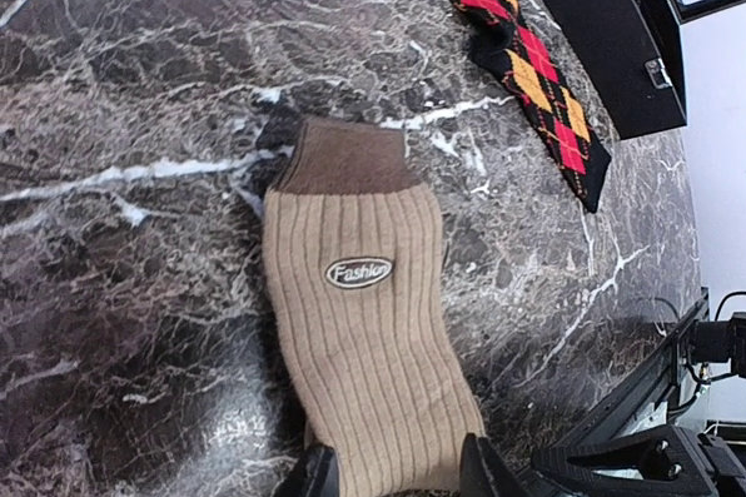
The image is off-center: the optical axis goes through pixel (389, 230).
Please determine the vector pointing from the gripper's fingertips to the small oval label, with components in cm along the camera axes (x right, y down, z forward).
[-1.6, -3.9, 6.2]
